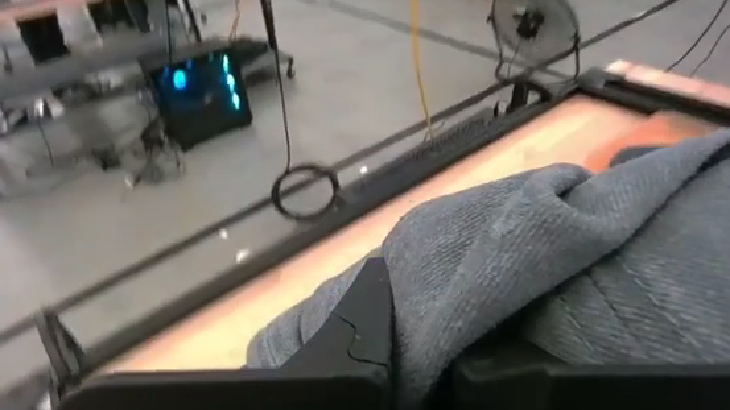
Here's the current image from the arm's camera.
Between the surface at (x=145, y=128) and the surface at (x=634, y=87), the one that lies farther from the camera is the surface at (x=145, y=128).
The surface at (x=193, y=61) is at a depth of 87.3 inches.
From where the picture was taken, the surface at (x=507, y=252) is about 2.8 inches away.
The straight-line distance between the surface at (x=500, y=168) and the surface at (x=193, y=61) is 81.4 inches.
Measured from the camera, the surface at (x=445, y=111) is 99.3 inches away.
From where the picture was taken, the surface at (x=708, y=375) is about 1.4 inches away.
